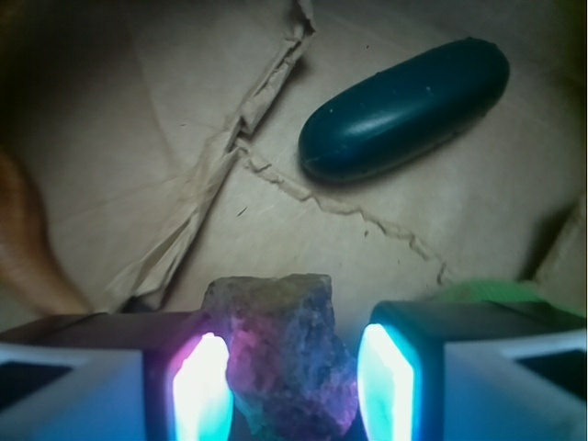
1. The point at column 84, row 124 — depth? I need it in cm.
approx. 9.3 centimeters
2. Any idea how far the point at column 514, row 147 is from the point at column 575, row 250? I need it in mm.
approx. 41 millimeters
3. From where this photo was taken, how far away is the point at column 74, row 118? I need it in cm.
approx. 9.3 centimeters
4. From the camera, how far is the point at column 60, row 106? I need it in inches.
approx. 3.7 inches
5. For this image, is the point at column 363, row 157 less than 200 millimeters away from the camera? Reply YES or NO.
YES
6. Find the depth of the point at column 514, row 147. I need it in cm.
approx. 9.9 centimeters
